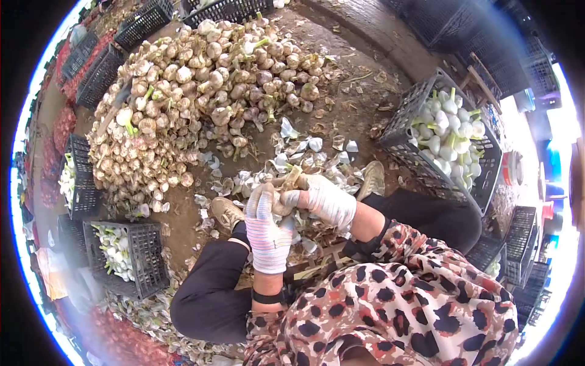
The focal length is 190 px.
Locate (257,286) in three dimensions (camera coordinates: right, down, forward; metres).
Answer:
(-0.079, 0.192, 0.317)

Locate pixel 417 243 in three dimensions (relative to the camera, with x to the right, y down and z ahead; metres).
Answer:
(0.222, 0.106, 0.287)

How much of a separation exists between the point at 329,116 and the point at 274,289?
645 mm

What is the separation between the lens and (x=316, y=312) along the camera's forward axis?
0.786ft

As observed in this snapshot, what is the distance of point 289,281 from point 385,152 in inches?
24.37

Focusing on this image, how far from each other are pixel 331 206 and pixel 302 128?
1.555 feet

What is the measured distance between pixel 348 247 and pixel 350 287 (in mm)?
115

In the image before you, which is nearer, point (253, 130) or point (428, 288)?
point (428, 288)

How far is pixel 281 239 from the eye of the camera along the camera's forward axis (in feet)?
1.040

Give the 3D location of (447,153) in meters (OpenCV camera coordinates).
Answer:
(0.503, -0.112, 0.479)

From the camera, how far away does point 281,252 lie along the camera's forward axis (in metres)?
0.321

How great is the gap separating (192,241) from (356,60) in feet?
3.600

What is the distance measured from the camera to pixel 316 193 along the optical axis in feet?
1.031

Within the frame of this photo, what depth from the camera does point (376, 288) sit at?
0.227 meters

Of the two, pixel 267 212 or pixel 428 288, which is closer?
pixel 428 288

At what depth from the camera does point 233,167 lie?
0.705 metres

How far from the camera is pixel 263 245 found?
12.06 inches

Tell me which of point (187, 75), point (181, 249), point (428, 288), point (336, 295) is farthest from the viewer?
point (181, 249)

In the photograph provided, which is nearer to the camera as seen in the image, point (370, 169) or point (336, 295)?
point (336, 295)

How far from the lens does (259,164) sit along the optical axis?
696mm

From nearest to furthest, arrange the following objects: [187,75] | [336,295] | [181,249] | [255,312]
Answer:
[336,295] → [255,312] → [187,75] → [181,249]

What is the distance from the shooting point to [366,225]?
311mm

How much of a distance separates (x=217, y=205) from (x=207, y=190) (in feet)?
0.380
